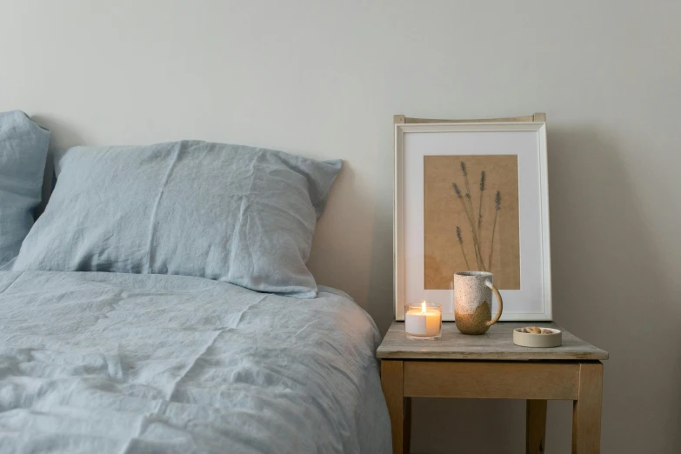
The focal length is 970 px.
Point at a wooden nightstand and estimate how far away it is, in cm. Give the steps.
Location: (495, 377)
Edges: (382, 367), (601, 390)
Apparent span = √((601 - 382)² + (390 - 367)²) = 220 px
Physical span ≈ 40.1 cm
Depth = focal length × physical span / apparent span = 970 × 40.1 / 220 = 176.8 cm
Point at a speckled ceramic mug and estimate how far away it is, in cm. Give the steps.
Location: (475, 302)
Edges: (473, 271), (476, 333)
Apparent span = √((476 - 473)² + (333 - 271)²) = 62 px
Physical span ≈ 12.0 cm
Depth = focal length × physical span / apparent span = 970 × 12.0 / 62 = 187.7 cm
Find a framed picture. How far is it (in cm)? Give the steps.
Location: (472, 214)
Edges: (458, 123), (502, 318)
Apparent span = √((502 - 458)² + (318 - 123)²) = 200 px
Physical span ≈ 43.1 cm
Depth = focal length × physical span / apparent span = 970 × 43.1 / 200 = 209.0 cm
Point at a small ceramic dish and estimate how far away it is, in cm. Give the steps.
Location: (537, 338)
Edges: (513, 338), (562, 338)
Apparent span = 562 - 513 = 49 px
Physical span ≈ 9.0 cm
Depth = focal length × physical span / apparent span = 970 × 9.0 / 49 = 178.2 cm
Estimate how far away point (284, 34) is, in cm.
225.8
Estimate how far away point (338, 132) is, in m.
2.246
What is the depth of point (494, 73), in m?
2.195
